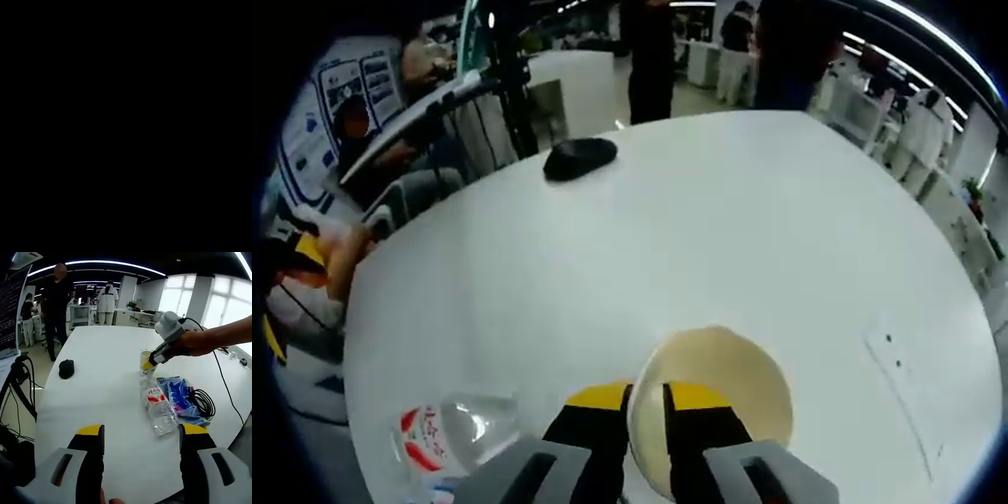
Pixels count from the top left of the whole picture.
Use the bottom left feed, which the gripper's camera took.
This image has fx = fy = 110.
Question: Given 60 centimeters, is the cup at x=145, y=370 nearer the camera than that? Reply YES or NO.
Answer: YES

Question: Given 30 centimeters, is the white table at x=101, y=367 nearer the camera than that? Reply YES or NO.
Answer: NO

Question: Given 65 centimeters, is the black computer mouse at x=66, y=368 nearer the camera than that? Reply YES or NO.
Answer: YES

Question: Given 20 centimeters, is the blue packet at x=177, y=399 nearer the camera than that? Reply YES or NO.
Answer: NO

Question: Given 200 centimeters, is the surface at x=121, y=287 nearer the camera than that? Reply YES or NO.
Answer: NO

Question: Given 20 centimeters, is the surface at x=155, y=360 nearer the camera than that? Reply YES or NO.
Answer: NO

